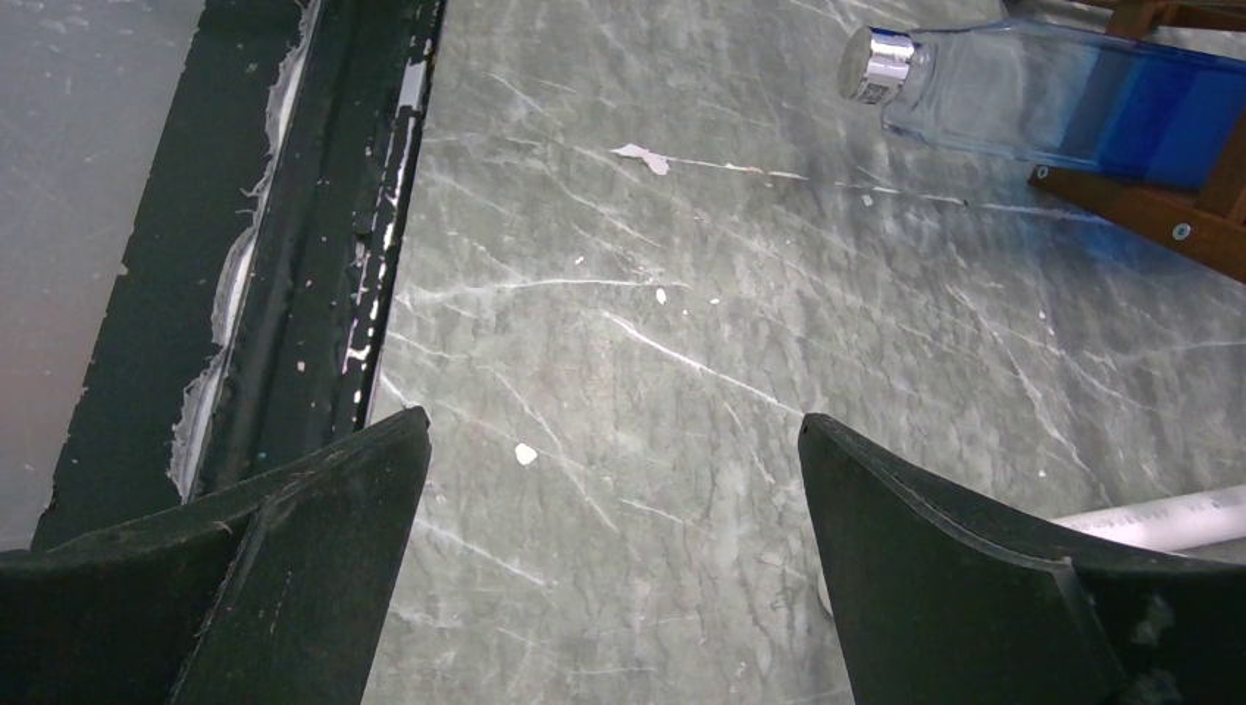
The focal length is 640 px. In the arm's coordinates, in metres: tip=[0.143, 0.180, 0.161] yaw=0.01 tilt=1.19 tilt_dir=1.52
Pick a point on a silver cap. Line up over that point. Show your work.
Silver cap: pixel (876, 59)
Where the gripper would land: (569, 492)
Offset right in the image ≈ 0.133 m
Offset up in the image ≈ 0.195 m
Image right, in the arm's axes = (cos(yaw), sin(yaw)) = (cos(0.01), sin(0.01)) = (1.000, 0.010)
Image up, in the arm's axes = (-sin(yaw), cos(yaw)) = (-0.010, 1.000)
Move = offset right × image right + offset up × image up = 0.133 × (1.000, 0.010) + 0.195 × (-0.010, 1.000) = (0.131, 0.196) m
New position = tip + move = (0.143, 0.180) + (0.131, 0.196) = (0.274, 0.376) m
Distance to move = √(0.131² + 0.196²) = 0.236 m
Lined up before the move (within 0.02 m)? 0.236 ≥ 0.02, so no
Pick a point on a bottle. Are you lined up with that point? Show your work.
Bottle: pixel (1018, 88)
Where the gripper would land: (569, 492)
Offset right in the image ≈ 0.205 m
Offset up in the image ≈ 0.186 m
Image right, in the arm's axes = (cos(yaw), sin(yaw)) = (cos(0.01), sin(0.01)) = (1.000, 0.010)
Image up, in the arm's axes = (-sin(yaw), cos(yaw)) = (-0.010, 1.000)
Move = offset right × image right + offset up × image up = 0.205 × (1.000, 0.010) + 0.186 × (-0.010, 1.000) = (0.203, 0.188) m
New position = tip + move = (0.143, 0.180) + (0.203, 0.188) = (0.346, 0.368) m
Distance to move = √(0.203² + 0.188²) = 0.277 m
Lined up (within 0.02 m)? 0.277 ≥ 0.02, so no
